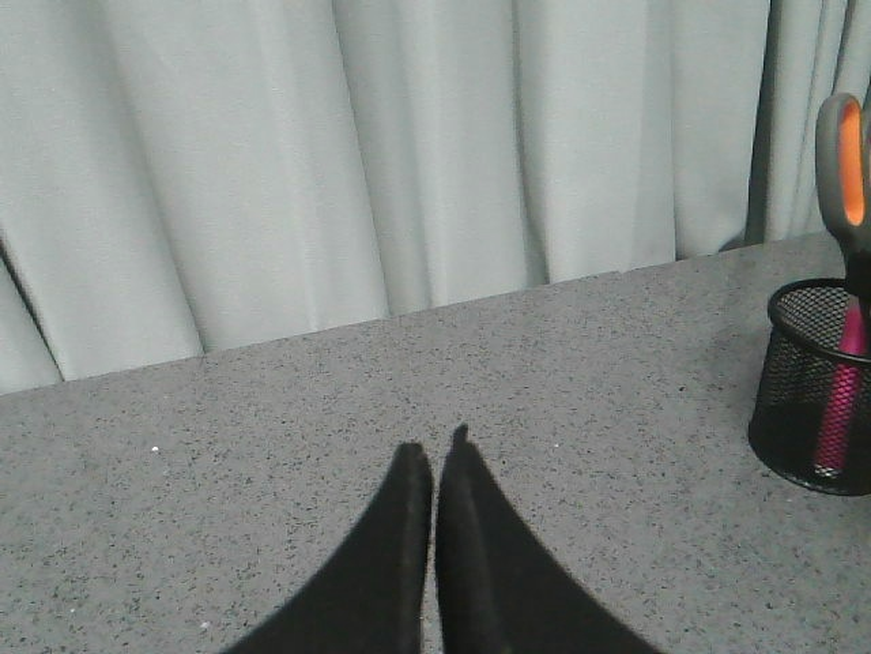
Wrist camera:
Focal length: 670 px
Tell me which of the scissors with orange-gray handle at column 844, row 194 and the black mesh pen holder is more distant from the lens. black mesh pen holder
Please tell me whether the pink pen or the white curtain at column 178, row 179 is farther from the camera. white curtain
